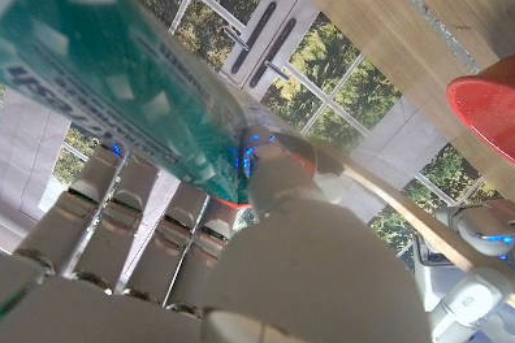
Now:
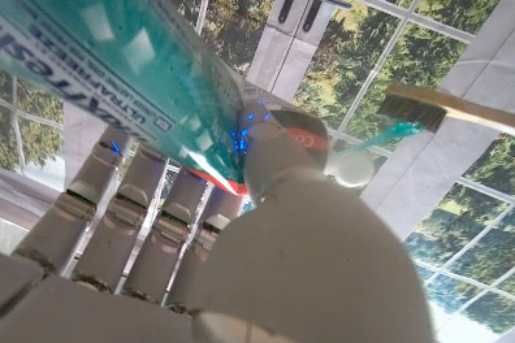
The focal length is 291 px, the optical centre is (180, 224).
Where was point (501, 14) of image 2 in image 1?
[387, 122]
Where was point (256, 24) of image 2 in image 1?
[212, 67]
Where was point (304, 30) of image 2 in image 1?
[251, 86]
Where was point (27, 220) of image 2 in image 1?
out of view
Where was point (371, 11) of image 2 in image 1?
[302, 87]
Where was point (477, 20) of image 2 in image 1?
[373, 120]
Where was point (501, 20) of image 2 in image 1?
[387, 126]
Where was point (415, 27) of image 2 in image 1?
[331, 112]
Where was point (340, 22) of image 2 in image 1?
[278, 89]
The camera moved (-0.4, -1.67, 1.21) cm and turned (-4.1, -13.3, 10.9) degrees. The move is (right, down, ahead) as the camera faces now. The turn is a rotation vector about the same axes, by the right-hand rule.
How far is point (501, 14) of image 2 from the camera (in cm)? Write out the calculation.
Same point in image 1: (387, 122)
Lens distortion: small, but non-square pixels can throw off triangulation
Estimated depth ≈ 45.8 cm
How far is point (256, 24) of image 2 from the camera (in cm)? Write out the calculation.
Same point in image 1: (212, 67)
Lens distortion: small, but non-square pixels can throw off triangulation
Estimated depth ≈ 52.0 cm
